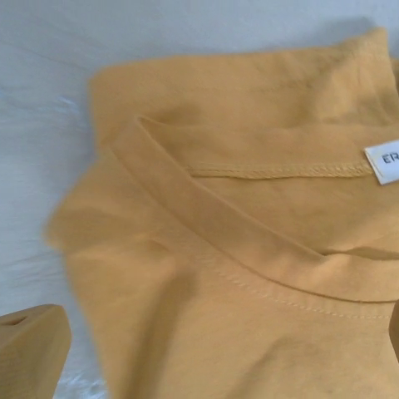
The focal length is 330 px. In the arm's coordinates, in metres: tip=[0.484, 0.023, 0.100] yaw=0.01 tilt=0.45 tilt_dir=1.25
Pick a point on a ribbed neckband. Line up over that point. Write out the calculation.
Ribbed neckband: at (252, 241)
Spot straight below the gripper: (216, 290)
Offset right in the picture ~ 0.013 m
Offset up in the picture ~ 0.018 m
Picture right, in the arm's axes = (cos(yaw), sin(yaw)) = (cos(0.01), sin(0.01)) = (1.000, 0.010)
Picture up, in the arm's axes = (-sin(yaw), cos(yaw)) = (-0.010, 1.000)
Move = offset right * picture right + offset up * picture up = 0.013 * (1.000, 0.010) + 0.018 * (-0.010, 1.000) = (0.013, 0.018) m
Goal = tip + move = (0.484, 0.023) + (0.013, 0.018) = (0.497, 0.041) m
Distance to move = sqrt(0.013**2 + 0.018**2) = 0.022 m
Lined up already (within 0.02 m)? 0.022 >= 0.02, so no
